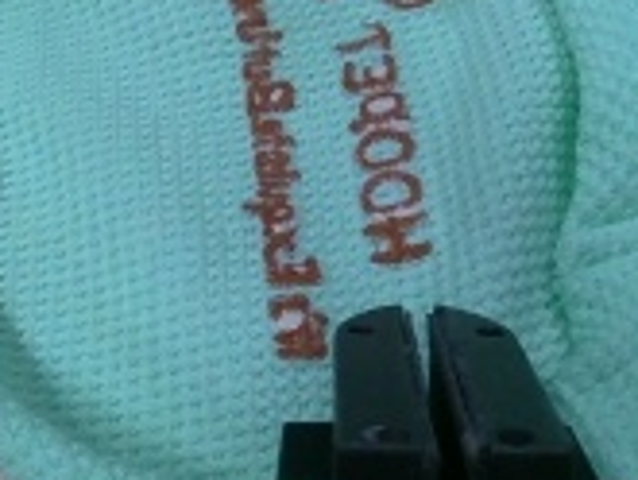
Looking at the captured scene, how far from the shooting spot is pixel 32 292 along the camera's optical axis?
10.7cm

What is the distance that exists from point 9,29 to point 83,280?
5.6cm

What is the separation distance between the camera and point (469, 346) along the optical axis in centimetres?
8.8

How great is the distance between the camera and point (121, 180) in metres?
0.12

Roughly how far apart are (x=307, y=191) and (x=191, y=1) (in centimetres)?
4.5

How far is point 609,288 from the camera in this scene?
0.10 m

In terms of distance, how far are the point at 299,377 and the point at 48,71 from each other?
6.9cm

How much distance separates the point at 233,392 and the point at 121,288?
0.069ft

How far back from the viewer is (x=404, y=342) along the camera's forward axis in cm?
9.0

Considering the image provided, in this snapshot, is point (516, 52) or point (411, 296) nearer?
point (411, 296)

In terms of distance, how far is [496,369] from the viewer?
83mm

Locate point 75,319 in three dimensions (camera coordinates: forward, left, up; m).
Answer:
(0.103, 0.030, -0.010)

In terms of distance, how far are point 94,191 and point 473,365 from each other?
0.06 metres

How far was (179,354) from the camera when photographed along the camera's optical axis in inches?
3.85

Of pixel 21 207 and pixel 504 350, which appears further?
pixel 21 207

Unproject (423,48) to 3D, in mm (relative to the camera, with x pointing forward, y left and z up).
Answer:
(129, -16, 29)

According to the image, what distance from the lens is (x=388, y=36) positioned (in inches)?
5.18

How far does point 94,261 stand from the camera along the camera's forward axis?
108 mm

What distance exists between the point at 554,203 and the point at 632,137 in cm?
1.3

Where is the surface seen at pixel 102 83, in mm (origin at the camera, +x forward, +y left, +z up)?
(130, 33, 23)
